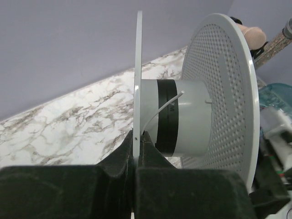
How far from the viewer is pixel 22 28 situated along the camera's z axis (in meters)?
0.411

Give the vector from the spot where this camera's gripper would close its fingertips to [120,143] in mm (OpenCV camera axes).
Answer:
(-80, 82, 420)

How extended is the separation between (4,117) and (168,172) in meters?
0.730

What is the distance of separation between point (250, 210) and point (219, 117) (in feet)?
0.367

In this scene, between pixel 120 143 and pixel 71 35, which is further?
pixel 120 143

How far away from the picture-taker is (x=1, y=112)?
1.851ft

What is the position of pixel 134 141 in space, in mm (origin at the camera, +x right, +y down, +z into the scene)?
(-7, 16, 97)

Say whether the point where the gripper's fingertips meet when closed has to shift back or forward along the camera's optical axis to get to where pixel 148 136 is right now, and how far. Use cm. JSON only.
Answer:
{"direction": "back", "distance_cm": 2.2}

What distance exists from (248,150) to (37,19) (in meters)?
0.505

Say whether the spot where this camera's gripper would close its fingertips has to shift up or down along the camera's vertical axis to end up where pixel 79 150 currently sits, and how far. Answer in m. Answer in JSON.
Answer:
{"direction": "down", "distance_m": 0.100}

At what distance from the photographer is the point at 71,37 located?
19.41 inches

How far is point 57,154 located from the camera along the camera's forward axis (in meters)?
0.541

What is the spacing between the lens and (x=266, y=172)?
0.244 meters

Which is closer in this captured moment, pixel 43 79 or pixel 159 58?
pixel 43 79

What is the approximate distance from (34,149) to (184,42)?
0.704 metres

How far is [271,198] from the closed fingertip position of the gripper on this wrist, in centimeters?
18.9

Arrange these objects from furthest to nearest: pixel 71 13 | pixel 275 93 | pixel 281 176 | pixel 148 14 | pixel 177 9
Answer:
1. pixel 275 93
2. pixel 177 9
3. pixel 148 14
4. pixel 71 13
5. pixel 281 176

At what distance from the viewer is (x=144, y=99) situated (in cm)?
15.2

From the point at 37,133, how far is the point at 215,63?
1.967 ft

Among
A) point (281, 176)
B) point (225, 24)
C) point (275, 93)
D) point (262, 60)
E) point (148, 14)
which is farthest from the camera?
point (275, 93)

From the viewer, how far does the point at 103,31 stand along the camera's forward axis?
53.2 cm

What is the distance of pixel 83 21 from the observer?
0.477 meters

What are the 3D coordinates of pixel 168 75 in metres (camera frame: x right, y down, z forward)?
(0.085, -0.145, 0.716)

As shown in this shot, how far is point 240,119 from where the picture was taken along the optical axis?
0.109 metres

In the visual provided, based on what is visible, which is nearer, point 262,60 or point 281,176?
point 281,176

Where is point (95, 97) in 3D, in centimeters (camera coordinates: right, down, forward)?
(-18.9, -5.0, 64.7)
